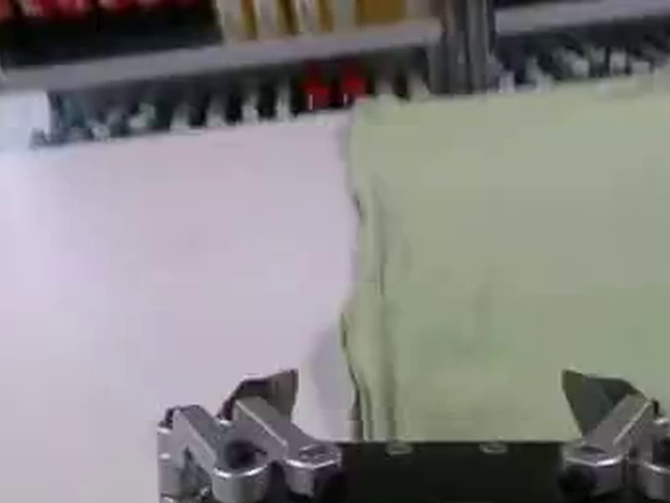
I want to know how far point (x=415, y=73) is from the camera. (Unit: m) ~1.482 meters
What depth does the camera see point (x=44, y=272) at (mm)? ~446 millimeters
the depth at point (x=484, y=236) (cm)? ~41.0 centimeters
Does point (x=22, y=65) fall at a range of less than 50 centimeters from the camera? no
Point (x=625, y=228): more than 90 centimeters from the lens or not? no
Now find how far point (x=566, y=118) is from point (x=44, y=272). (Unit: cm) ~43.0 centimeters
